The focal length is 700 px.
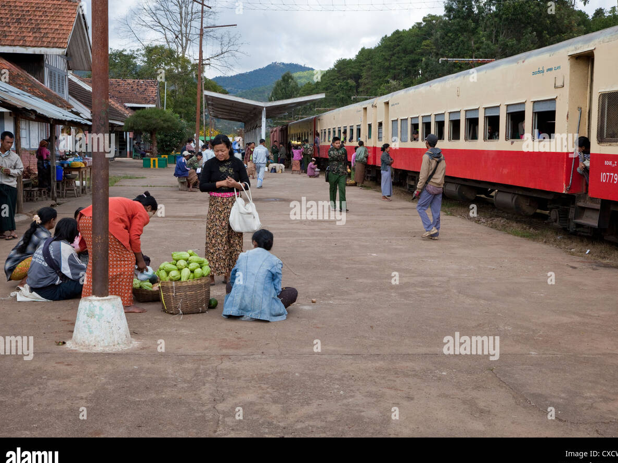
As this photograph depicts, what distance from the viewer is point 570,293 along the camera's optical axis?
25.9ft

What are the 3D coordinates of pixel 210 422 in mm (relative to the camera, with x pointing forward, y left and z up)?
(4056, 573, -1111)

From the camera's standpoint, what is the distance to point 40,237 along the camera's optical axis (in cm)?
790

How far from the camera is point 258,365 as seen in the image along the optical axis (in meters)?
5.19

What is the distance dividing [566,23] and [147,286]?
1931 inches

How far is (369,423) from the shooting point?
13.4 feet

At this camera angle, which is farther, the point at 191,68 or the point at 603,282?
the point at 191,68

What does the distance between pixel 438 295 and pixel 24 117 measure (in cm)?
1076

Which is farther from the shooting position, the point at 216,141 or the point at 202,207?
the point at 202,207

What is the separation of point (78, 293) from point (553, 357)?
4.71 metres

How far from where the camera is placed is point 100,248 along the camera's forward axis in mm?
5697

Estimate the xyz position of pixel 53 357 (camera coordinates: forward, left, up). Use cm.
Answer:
(528, 192, -95)

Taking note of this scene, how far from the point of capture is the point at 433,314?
22.8 feet

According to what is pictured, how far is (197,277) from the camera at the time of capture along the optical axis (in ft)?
22.7

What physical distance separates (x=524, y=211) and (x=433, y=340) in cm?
849

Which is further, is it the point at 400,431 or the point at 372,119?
the point at 372,119

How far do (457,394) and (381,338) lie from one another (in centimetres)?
147

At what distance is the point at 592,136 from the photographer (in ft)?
35.1

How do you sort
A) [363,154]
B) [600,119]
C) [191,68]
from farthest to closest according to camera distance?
[191,68], [363,154], [600,119]

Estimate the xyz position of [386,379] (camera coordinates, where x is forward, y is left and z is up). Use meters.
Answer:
(4.91, -0.55, -1.05)

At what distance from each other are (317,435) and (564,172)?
28.8ft

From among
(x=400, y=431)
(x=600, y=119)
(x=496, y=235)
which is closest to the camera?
(x=400, y=431)
